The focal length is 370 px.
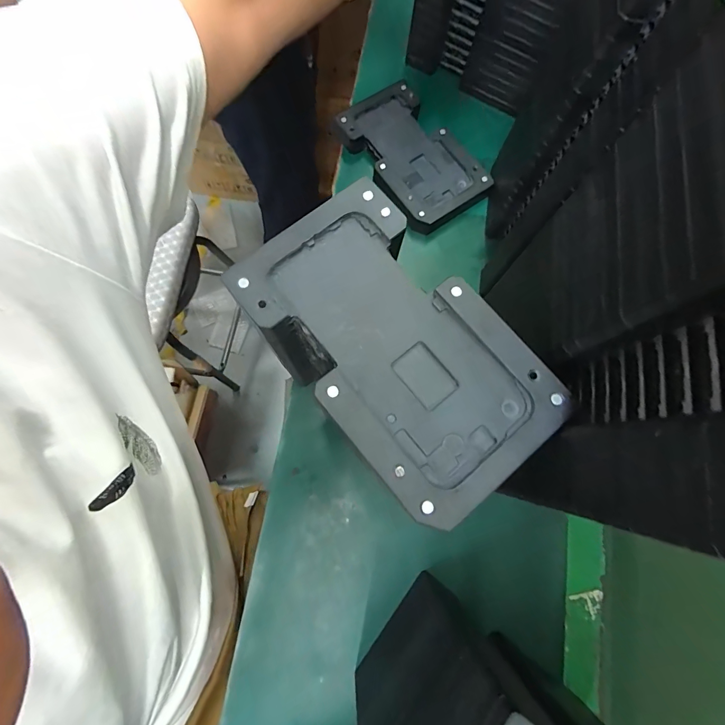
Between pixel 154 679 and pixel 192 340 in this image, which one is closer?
pixel 154 679

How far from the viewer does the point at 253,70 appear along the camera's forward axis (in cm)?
27.3

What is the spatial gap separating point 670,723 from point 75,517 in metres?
0.597

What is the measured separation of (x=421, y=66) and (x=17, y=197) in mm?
544

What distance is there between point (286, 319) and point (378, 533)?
0.260 metres

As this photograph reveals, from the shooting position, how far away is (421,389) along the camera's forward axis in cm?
21.0

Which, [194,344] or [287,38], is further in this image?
[194,344]

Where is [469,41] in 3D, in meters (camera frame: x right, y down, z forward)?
(0.139, -0.416, 0.475)

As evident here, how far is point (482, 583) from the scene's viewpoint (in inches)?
14.14

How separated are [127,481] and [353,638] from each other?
26.3cm

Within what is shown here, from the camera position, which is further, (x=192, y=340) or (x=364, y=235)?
(x=192, y=340)

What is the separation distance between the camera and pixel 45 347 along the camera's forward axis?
7.01 inches

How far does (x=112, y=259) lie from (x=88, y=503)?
138 millimetres

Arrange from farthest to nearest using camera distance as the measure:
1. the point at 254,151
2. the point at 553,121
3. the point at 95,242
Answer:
the point at 254,151 → the point at 553,121 → the point at 95,242

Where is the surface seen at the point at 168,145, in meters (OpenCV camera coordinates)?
(-0.119, -0.133, 0.224)

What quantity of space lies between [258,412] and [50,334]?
1020mm

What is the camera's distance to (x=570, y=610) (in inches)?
14.12

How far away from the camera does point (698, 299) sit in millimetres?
134

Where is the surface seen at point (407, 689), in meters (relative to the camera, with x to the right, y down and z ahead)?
(0.030, 0.219, 0.245)

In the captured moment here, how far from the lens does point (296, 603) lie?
350mm

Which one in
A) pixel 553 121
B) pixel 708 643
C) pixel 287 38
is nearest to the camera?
pixel 287 38

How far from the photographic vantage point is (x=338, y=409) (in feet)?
0.651

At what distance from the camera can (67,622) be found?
6.65 inches
